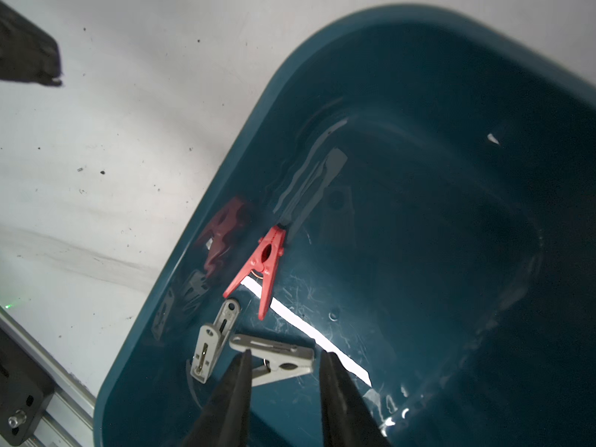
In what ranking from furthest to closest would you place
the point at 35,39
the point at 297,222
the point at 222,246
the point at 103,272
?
the point at 103,272, the point at 297,222, the point at 222,246, the point at 35,39

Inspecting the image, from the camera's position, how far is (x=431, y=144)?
0.457 feet

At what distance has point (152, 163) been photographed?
17.1 cm

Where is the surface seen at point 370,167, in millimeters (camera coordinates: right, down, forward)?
(41, -30, 146)

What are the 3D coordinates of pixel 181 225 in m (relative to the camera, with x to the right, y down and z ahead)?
(-0.081, 0.001, 0.171)

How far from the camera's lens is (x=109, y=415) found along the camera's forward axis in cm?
12.7

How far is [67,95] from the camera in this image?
177 millimetres

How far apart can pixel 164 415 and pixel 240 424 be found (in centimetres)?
12.5

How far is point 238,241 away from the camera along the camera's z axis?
150 mm

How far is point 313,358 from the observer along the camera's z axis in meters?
0.158

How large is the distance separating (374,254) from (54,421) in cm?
30.7

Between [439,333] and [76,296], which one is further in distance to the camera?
[76,296]

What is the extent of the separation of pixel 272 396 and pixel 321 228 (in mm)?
112

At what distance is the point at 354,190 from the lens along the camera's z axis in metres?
0.149

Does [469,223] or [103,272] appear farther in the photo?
[103,272]

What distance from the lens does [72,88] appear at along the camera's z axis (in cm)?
17.5

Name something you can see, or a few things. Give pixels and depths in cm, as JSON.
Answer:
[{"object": "grey clothespin", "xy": [277, 348], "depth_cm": 16.0}, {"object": "storage box", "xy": [440, 193], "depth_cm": 14.1}]

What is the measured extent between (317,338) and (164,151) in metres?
0.156
